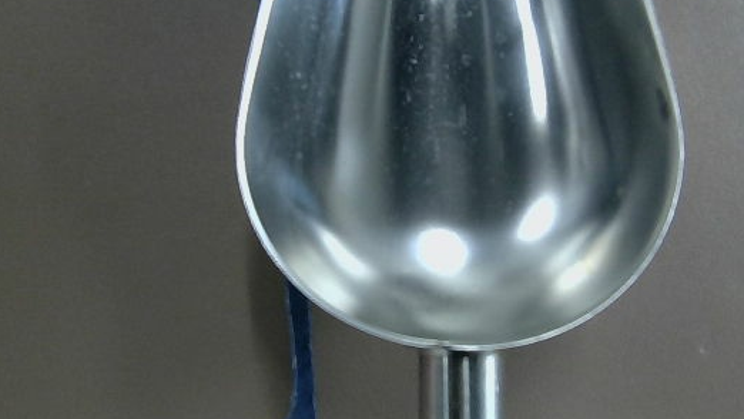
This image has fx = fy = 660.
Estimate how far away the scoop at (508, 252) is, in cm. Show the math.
Physical size ≈ 7.9 cm
Edge pixels: (268, 252), (653, 252)
Size in pixels = 653 - 268 = 385 px
Depth = focal length · physical size / size in pixels = 660 · 7.9 / 385 = 13.5 cm
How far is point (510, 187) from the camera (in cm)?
13.9
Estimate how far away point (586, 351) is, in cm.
19.9
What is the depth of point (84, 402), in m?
0.191
